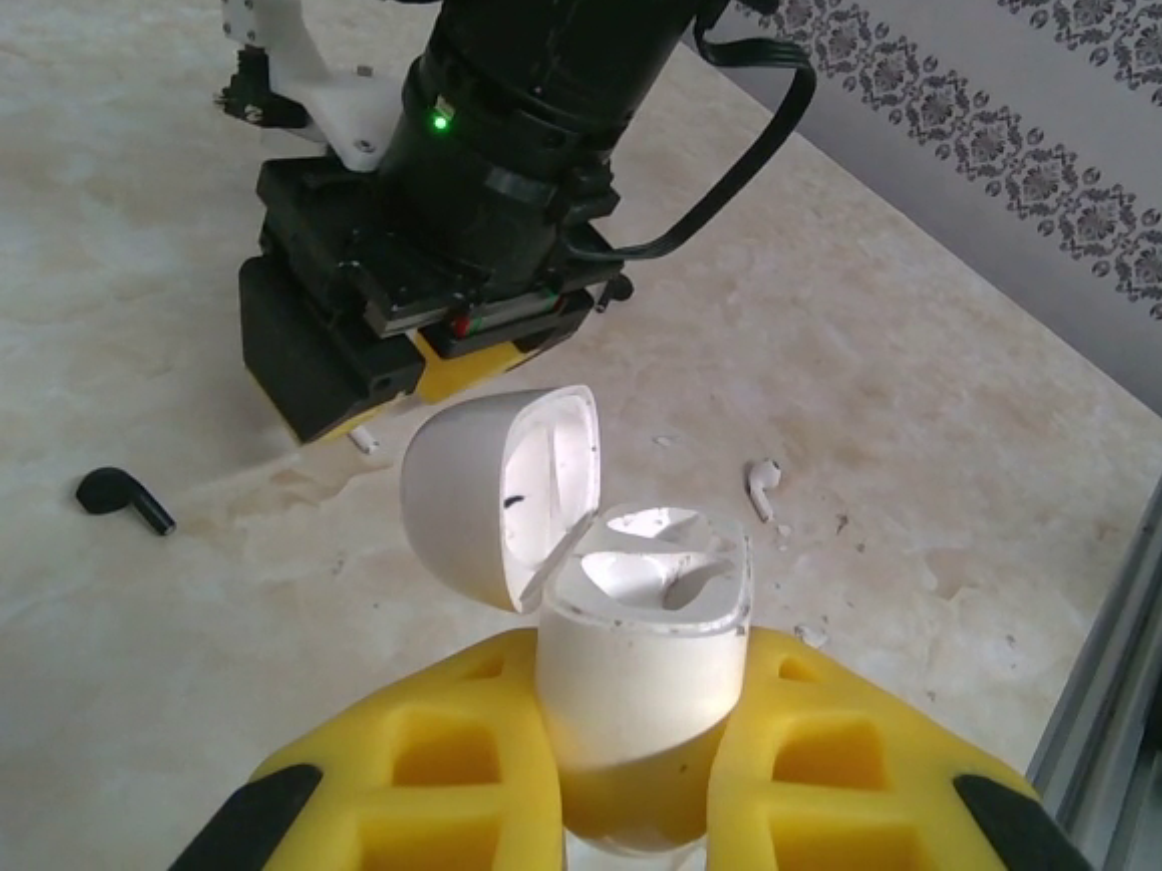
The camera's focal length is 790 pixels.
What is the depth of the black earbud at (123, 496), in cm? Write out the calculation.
Real size: about 2.8 cm
Endpoints: (80, 484), (165, 509)
Size in pixels = sqrt((165 - 80)^2 + (509 - 484)^2) = 89 px
Distance from the camera = focal length * real size / size in pixels = 790 * 2.8 / 89 = 24.9 cm
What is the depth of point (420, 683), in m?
0.075
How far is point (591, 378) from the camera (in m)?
0.408
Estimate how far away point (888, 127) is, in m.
0.782
